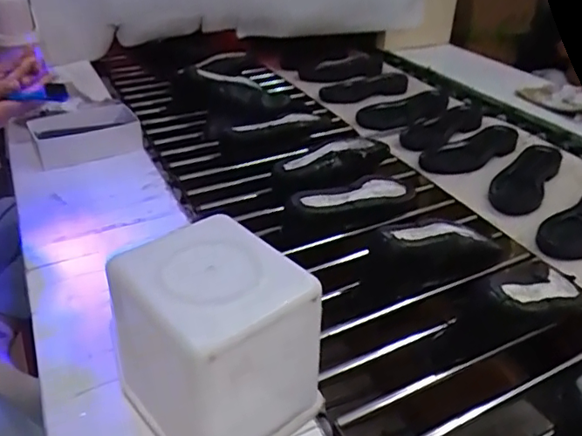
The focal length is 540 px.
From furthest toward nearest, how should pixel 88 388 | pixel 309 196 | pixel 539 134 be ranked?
1. pixel 539 134
2. pixel 309 196
3. pixel 88 388

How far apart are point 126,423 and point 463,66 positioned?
1.49m

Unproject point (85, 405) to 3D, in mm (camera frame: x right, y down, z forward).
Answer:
(-201, 184, 528)

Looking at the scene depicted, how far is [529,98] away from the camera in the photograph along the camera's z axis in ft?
4.17

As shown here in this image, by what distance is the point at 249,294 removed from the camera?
42.4cm

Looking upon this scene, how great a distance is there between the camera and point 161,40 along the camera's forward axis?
139.6cm

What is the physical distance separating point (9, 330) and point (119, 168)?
31.6cm

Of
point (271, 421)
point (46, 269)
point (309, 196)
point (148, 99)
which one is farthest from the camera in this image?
point (148, 99)

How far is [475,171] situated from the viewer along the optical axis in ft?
3.37

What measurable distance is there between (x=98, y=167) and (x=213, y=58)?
1.860 feet

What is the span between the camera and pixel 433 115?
1205 mm

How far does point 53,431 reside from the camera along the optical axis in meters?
0.51

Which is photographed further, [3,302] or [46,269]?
[3,302]

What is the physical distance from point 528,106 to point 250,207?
27.98 inches

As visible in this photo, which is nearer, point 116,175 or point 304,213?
point 304,213

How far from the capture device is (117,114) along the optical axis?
1020mm

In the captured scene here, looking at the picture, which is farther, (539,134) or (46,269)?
(539,134)

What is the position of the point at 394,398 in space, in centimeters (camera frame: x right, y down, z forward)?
(11.3, 19.6, 58.6)

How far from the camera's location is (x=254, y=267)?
0.44 metres

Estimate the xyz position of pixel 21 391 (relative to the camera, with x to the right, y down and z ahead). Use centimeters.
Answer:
(-34.7, 22.3, 69.3)

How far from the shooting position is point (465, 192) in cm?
94.6

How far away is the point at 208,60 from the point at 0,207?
2.172 feet

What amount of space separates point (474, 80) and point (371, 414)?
1347 millimetres
